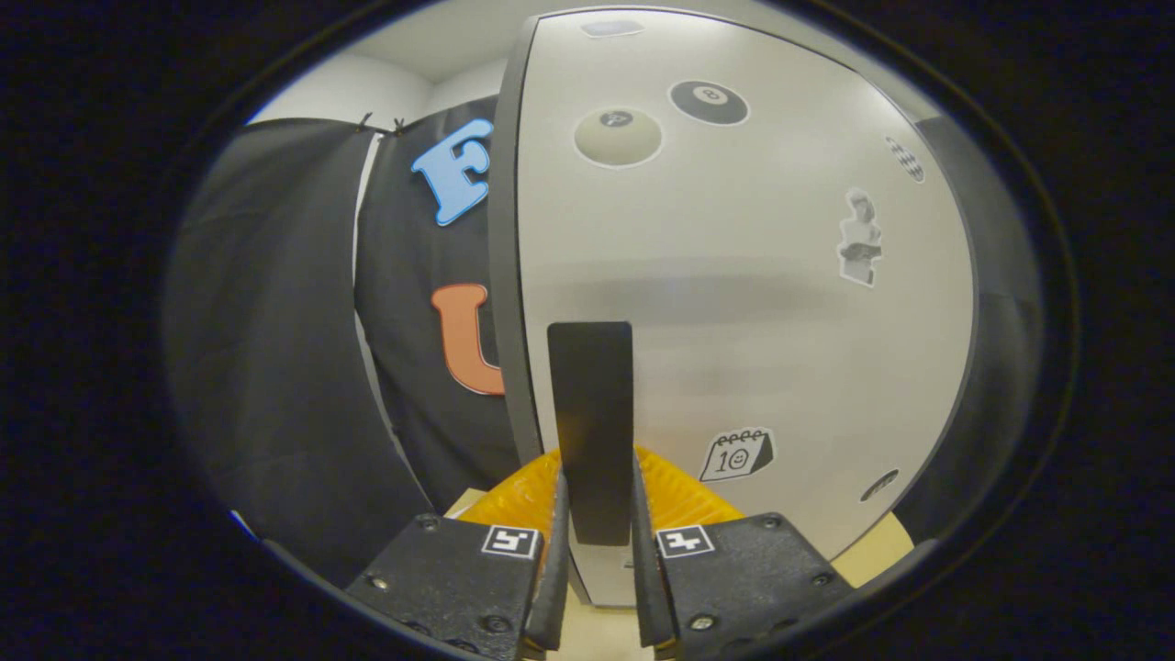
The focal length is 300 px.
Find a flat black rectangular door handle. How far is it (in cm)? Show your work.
Location: (591, 431)
Edge pixels: (558, 435), (634, 434)
Size in the image = √((634 − 558)² + (435 − 434)²) = 76 px
Actual size ≈ 2.9 cm
Depth = focal length × actual size / size in the image = 300 × 2.9 / 76 = 11.4 cm
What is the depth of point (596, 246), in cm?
12.4
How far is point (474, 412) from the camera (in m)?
0.693
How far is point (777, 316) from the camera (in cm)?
11.6
